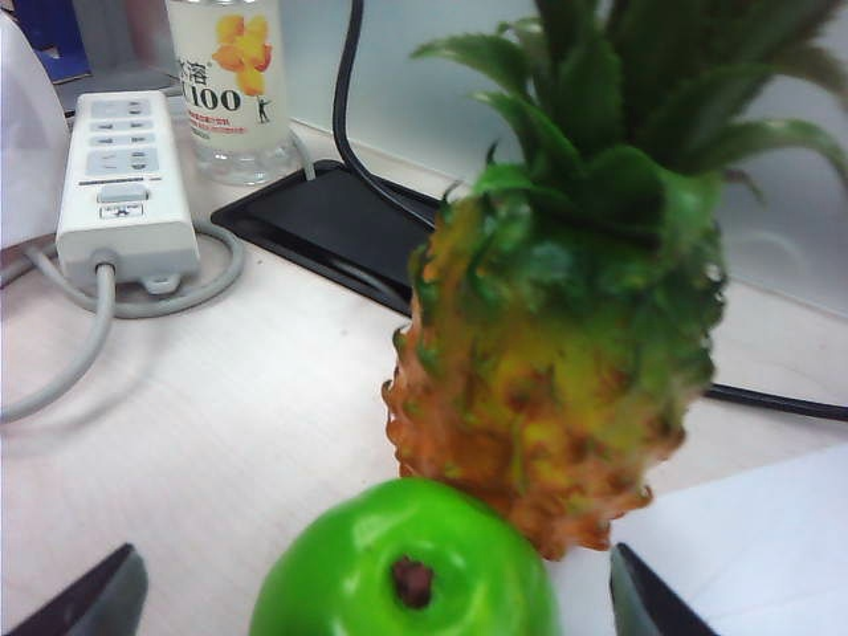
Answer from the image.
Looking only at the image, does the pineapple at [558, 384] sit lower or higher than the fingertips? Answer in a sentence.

In the image, the pineapple at [558, 384] appears higher than the fingertips.

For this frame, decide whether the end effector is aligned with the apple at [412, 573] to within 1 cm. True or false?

False

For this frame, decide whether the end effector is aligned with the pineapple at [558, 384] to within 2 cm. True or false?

False

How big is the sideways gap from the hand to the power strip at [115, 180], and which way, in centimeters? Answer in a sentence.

The side-to-side move that centers the gripper on the power strip at [115, 180] is 15.2 cm to the left.

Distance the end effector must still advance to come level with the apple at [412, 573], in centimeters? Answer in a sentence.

The approach depth from the fingertips to the apple at [412, 573] is about 2.0 cm.

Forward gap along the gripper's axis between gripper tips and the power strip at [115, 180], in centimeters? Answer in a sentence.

The power strip at [115, 180] lies ahead of the gripper tips, along the gripper axis, by 22.6 cm.

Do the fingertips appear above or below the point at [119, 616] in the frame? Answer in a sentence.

In the frame, the fingertips are above the point at [119, 616].

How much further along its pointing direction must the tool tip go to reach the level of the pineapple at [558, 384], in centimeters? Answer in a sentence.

Measured along the approach axis, the fingertips are short of the pineapple at [558, 384] by 5.5 cm.

